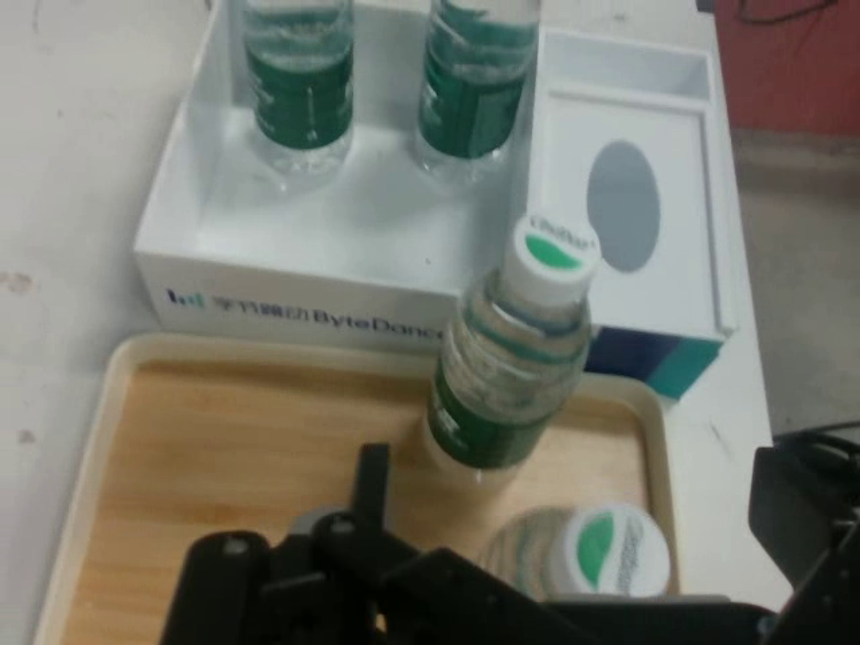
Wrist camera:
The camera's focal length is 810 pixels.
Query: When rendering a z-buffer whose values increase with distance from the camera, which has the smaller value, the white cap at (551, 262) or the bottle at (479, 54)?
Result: the white cap
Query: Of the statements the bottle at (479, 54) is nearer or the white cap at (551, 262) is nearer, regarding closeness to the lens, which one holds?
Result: the white cap is nearer
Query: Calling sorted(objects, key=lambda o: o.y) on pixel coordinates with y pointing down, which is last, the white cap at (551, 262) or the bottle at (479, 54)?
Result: the white cap
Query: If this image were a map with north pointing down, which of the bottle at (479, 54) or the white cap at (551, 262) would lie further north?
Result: the white cap
